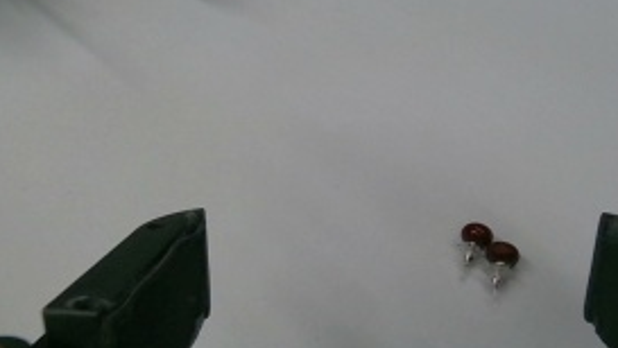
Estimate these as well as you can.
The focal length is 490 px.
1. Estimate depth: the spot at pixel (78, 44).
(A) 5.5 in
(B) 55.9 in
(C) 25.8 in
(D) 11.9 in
D
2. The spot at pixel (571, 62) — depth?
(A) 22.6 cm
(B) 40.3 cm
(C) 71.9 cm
A
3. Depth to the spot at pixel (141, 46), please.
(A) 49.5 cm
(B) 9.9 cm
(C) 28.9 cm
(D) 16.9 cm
C
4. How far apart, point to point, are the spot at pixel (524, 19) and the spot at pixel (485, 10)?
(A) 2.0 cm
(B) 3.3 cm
A
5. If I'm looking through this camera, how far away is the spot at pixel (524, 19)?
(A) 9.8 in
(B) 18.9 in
A
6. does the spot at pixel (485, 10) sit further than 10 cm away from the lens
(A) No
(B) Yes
B
